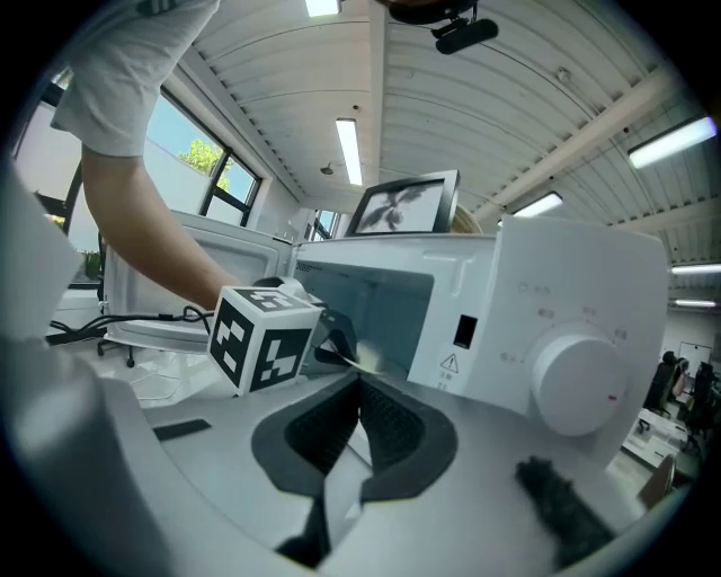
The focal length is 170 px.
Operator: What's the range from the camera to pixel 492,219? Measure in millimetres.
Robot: 2371mm
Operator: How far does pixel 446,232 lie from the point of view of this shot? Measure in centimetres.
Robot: 15.4cm
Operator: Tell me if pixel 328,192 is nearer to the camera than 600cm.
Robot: yes
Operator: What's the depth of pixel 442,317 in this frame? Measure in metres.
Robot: 0.117m
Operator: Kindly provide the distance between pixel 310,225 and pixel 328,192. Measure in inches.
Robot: 36.9in
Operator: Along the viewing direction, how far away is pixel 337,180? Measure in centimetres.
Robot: 289.4cm
